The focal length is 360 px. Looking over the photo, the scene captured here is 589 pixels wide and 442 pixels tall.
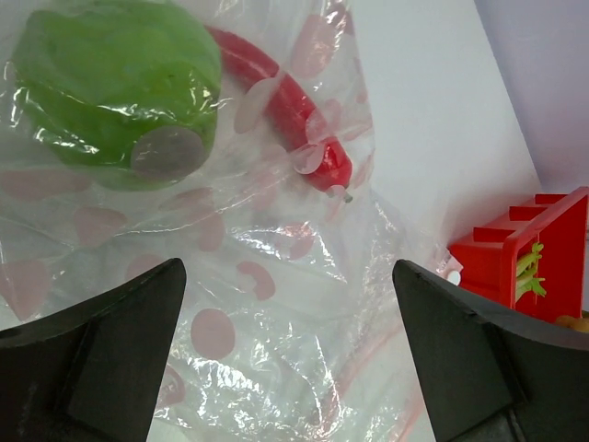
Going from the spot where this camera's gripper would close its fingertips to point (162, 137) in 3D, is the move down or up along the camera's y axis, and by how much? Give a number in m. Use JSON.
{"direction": "up", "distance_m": 0.048}

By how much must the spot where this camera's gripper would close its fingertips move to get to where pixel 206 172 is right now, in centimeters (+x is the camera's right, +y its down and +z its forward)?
(-4.9, -4.9, 5.7)

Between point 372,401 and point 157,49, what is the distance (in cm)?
34.9

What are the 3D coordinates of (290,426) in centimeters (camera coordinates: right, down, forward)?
(-0.4, 15.5, 27.2)

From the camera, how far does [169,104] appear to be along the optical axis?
0.12 meters

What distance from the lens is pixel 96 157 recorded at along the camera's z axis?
0.377ft

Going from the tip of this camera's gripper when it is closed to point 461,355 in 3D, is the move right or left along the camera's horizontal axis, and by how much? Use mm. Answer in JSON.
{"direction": "right", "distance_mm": 45}

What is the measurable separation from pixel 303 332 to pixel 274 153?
136mm

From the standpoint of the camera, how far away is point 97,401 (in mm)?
83

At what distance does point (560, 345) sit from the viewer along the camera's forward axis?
6.2cm

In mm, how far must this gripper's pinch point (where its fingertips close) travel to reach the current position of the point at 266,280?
99

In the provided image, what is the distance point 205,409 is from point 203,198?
13.0 centimetres

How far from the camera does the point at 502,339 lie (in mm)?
75

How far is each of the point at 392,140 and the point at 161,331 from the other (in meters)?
0.28

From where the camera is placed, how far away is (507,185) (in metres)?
0.57

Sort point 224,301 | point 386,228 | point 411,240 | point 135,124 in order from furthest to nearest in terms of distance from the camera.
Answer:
point 411,240
point 386,228
point 224,301
point 135,124

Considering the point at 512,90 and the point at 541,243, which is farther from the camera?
the point at 541,243

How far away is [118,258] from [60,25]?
10.9 cm

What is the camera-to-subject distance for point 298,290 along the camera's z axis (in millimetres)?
266

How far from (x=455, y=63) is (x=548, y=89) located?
0.701 feet

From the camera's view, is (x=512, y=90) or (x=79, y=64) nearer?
(x=79, y=64)

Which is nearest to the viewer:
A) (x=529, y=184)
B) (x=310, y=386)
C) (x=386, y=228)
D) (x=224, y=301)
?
(x=224, y=301)

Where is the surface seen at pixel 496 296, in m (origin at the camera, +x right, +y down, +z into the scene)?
(0.224, 0.080, 0.397)

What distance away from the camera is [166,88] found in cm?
11.4

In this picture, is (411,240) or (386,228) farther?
(411,240)

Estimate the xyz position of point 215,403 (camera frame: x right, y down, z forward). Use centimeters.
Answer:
(-5.1, 11.3, 22.5)

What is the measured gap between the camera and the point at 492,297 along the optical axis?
0.40 m
